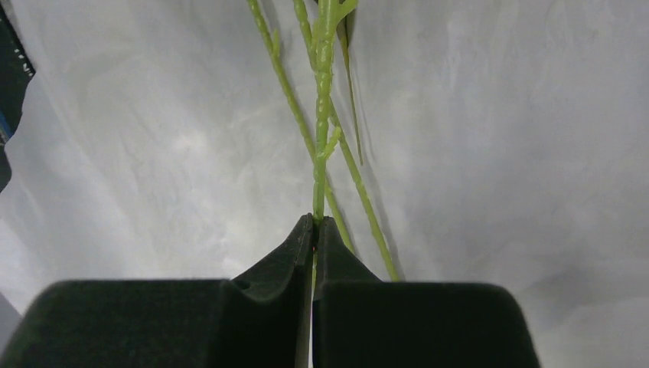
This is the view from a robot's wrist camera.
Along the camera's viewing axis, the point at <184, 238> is 10.8 inches out.
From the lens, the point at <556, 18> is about 6.1 inches away.
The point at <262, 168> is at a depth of 9.1 inches.
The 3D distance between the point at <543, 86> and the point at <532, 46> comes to 0.8 inches.
